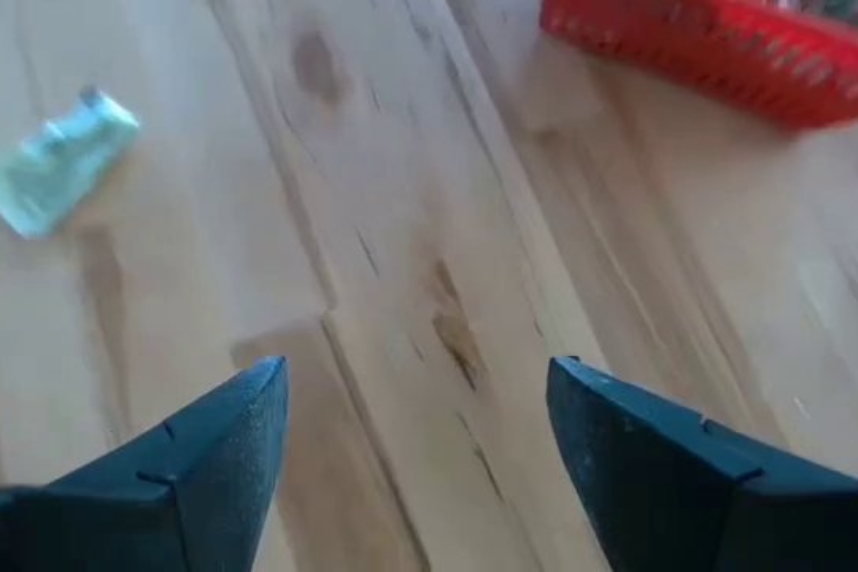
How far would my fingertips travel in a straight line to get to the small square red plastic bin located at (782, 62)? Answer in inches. 7.1 inches
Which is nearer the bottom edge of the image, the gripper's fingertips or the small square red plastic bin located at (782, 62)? the gripper's fingertips
